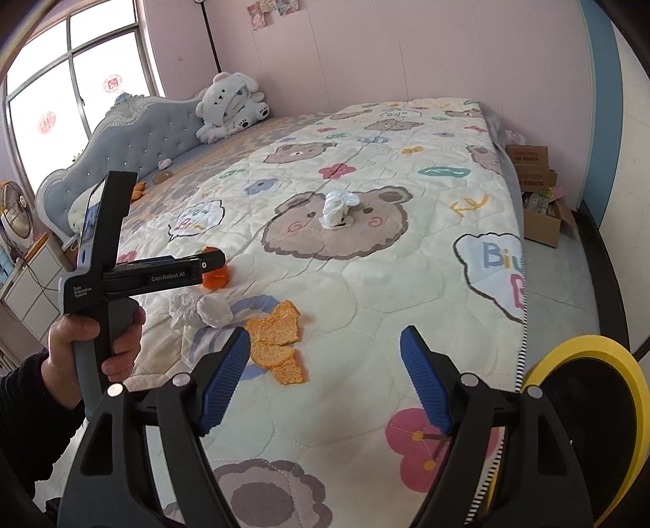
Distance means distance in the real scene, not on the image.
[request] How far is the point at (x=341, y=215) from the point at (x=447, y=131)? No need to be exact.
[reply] 63cm
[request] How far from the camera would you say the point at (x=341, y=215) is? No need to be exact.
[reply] 34cm
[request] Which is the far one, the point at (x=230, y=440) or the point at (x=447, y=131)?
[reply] The point at (x=447, y=131)
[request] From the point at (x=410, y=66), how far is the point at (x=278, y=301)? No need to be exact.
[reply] 159cm
